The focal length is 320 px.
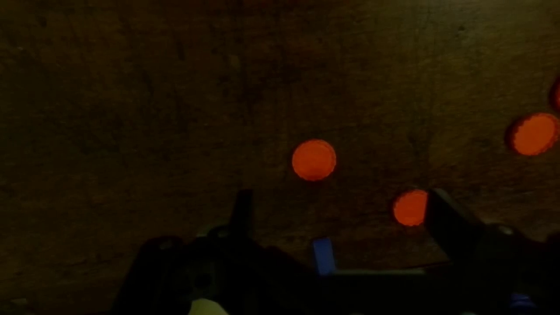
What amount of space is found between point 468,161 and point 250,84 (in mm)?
171

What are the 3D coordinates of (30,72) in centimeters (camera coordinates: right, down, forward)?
(-15.9, -5.5, 20.3)

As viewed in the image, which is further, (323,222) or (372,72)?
(323,222)

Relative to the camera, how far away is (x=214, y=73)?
20.7 cm

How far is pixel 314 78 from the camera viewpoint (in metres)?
0.211

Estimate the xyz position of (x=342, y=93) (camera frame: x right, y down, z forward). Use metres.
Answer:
(0.041, -0.044, 0.216)

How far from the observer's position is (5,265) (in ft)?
0.882

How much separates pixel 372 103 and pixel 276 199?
0.330ft

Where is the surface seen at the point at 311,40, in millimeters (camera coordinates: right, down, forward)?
(19, -74, 200)

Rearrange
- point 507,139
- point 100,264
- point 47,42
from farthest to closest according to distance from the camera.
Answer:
1. point 100,264
2. point 507,139
3. point 47,42

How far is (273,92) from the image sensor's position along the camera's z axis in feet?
0.701

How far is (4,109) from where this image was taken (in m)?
0.212

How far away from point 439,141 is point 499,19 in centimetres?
8.4

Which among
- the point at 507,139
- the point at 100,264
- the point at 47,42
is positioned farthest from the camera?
the point at 100,264

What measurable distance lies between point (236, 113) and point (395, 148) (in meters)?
0.117

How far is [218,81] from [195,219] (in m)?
0.113

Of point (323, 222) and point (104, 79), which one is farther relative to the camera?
point (323, 222)

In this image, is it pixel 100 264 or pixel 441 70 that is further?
pixel 100 264

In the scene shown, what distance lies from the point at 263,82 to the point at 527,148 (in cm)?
19.7

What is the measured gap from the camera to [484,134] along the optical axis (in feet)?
0.759

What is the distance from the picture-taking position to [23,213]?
0.813 ft

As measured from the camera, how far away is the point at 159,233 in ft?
0.853

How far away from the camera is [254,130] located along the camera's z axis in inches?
8.85
